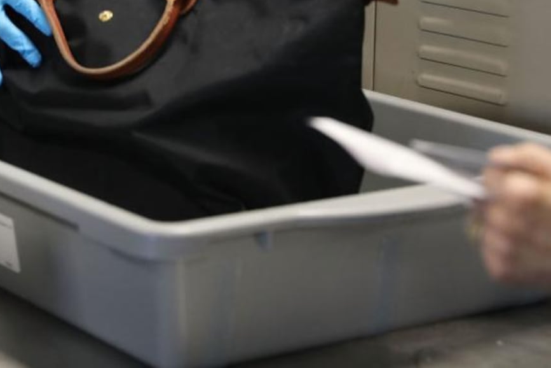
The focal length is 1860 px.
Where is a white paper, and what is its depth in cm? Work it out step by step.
Location: (396, 158)
Endpoints: (309, 121), (484, 197)
Size in pixels = √((484 - 309)² + (197 - 121)²) = 191 px
True size ≈ 14.8 cm
Depth = focal length · true size / size in pixels = 1860 · 14.8 / 191 = 144.1 cm
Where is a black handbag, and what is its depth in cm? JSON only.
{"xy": [172, 88], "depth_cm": 175.0}
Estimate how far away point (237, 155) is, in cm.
173.7
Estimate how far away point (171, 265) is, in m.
1.592
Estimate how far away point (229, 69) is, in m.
1.736
